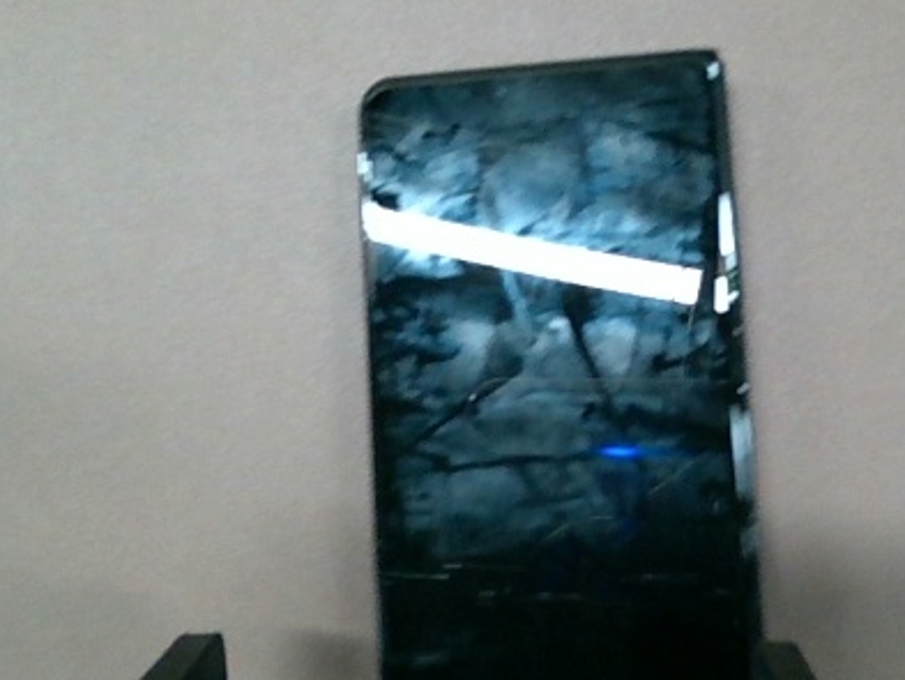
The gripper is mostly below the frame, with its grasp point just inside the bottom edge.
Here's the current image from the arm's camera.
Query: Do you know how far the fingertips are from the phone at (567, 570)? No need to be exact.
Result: approx 2 centimeters
